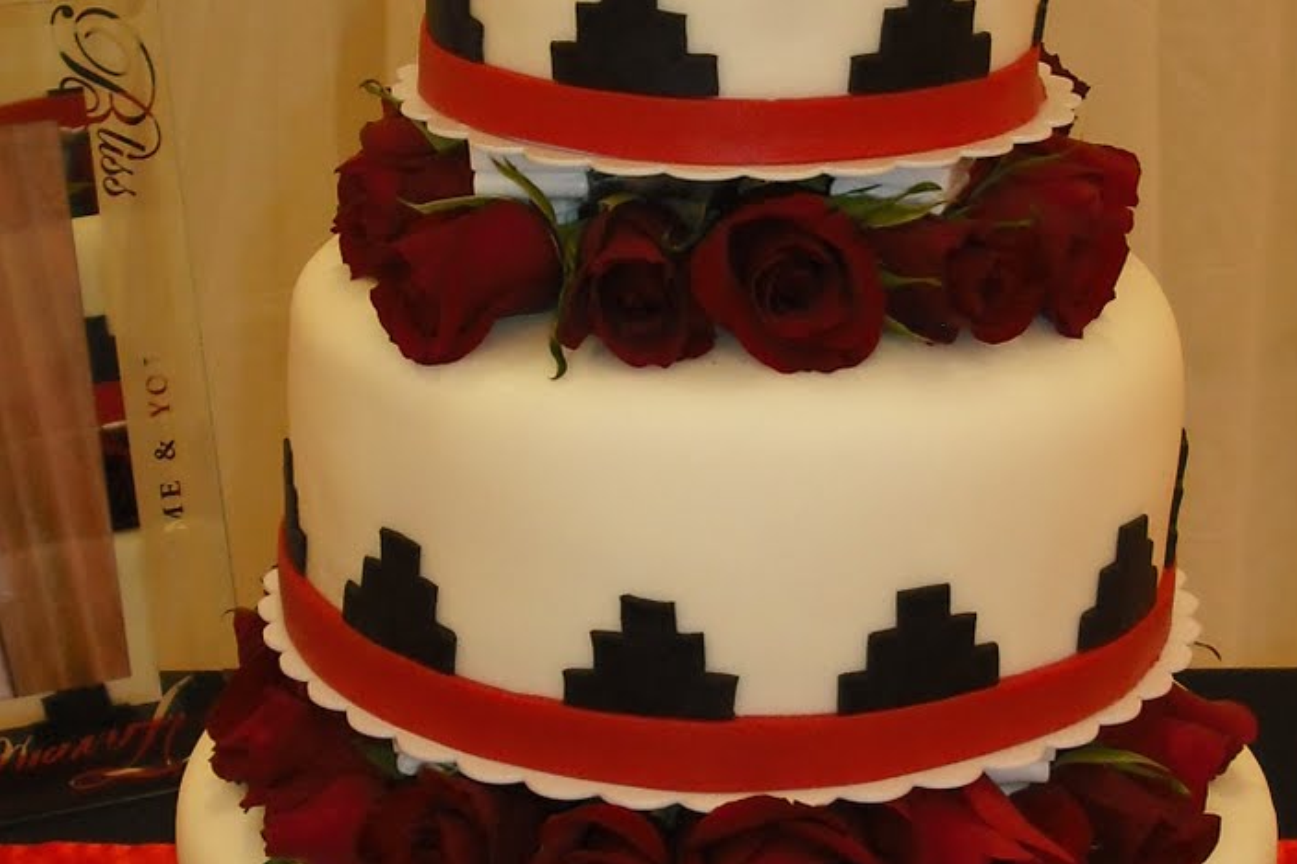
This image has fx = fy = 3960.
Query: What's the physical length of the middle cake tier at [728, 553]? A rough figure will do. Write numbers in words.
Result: twenty-five centimetres
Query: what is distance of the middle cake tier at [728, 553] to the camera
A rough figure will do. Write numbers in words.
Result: one hundred nine centimetres
